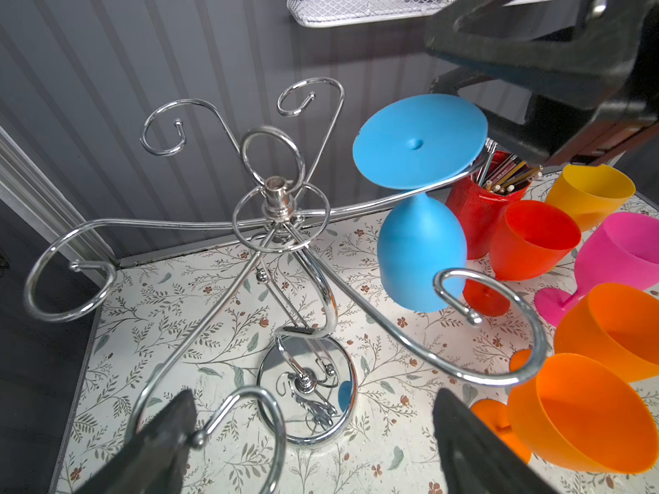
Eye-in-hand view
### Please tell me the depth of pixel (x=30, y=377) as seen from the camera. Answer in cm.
Its depth is about 36.5 centimeters.

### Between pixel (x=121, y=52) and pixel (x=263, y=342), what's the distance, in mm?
My estimate is 420 millimeters.

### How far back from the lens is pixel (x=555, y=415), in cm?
Estimated at 31.0 centimeters.

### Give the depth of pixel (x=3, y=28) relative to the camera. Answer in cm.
Depth: 29.5 centimeters.

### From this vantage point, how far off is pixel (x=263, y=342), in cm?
It's 43.9 centimeters away.

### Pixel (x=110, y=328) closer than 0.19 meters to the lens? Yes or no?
no

